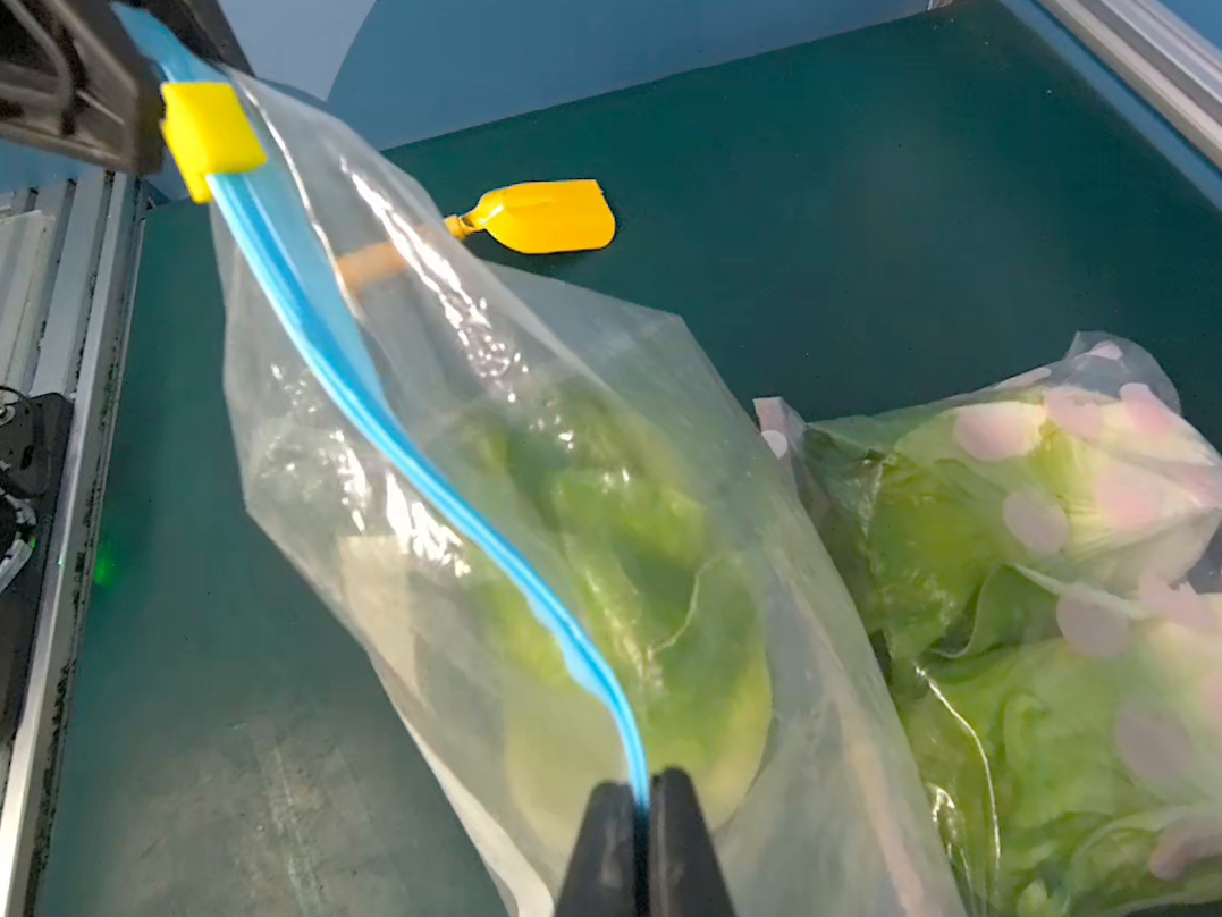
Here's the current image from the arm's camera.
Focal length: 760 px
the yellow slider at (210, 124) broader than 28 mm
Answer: No
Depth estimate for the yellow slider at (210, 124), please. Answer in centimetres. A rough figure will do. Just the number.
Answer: 11
